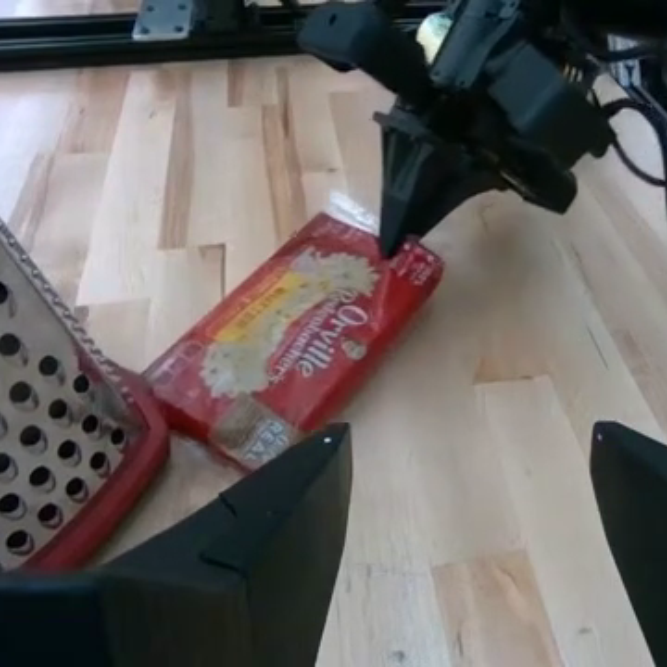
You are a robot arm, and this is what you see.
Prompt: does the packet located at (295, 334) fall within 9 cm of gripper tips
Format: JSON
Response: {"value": false}

